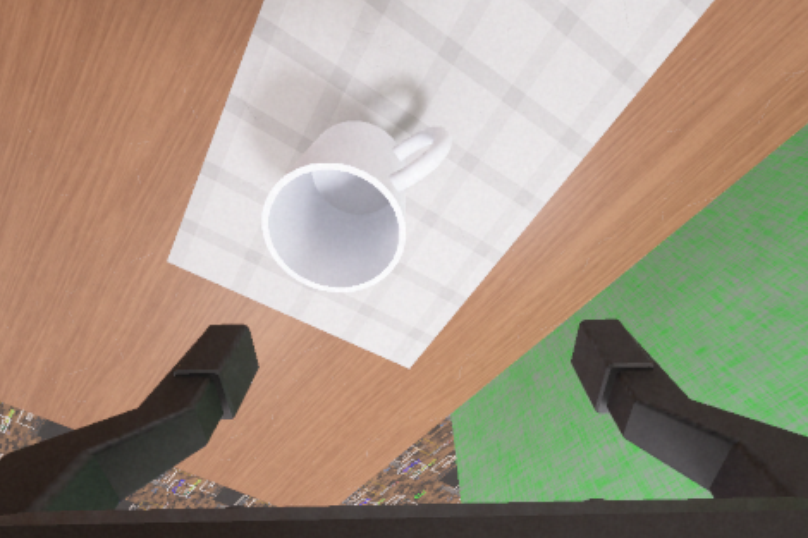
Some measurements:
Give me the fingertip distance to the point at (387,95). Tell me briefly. 21.7cm in a straight line.
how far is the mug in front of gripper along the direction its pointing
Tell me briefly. 21.2cm.
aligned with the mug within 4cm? no
